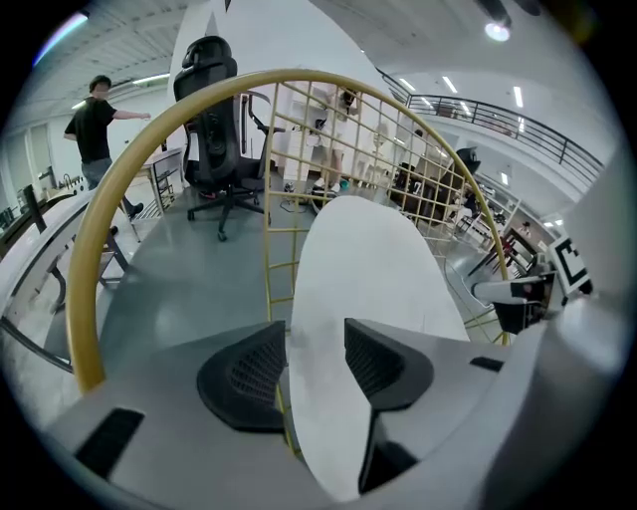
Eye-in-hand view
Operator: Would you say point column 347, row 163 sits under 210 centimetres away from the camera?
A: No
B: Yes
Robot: A
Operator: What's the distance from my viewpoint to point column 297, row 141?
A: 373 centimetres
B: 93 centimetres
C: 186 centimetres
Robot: C
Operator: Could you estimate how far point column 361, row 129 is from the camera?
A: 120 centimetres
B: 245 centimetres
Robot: B
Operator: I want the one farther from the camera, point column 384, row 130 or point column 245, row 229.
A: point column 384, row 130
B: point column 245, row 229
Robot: A
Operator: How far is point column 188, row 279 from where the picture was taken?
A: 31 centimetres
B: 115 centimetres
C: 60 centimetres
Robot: C
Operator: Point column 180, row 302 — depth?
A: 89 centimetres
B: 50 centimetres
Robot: B
